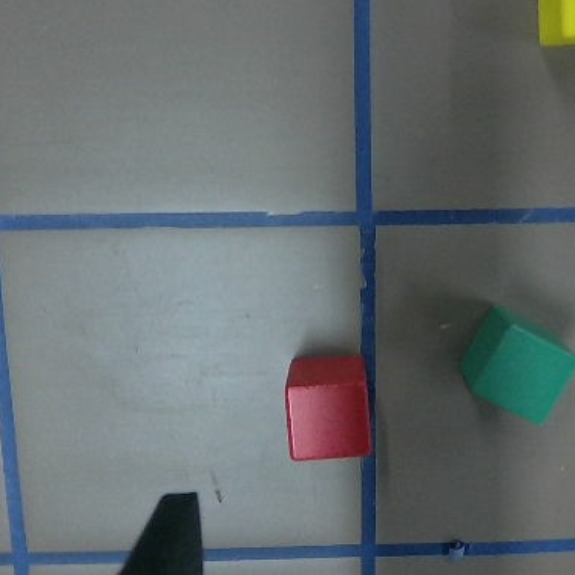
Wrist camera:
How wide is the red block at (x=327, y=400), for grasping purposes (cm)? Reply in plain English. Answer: 4.7 cm
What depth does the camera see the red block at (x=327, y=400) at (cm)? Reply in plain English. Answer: Roughly 42.3 cm from the viewpoint.
